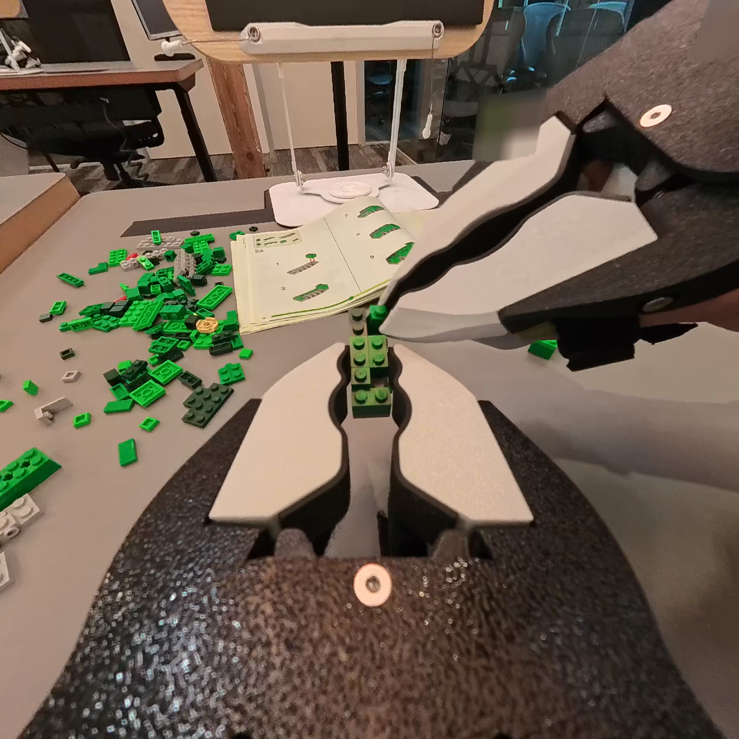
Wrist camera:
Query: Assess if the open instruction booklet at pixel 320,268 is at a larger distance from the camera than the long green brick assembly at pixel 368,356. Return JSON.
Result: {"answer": true}
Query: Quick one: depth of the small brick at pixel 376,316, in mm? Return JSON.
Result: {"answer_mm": 141}
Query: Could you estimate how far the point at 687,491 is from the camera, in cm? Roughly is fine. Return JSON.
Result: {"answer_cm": 17}
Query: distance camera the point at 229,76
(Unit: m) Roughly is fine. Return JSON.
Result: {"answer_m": 1.79}
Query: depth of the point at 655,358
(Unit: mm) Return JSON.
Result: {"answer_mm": 231}
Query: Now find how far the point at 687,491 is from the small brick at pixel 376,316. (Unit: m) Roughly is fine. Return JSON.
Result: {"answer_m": 0.19}
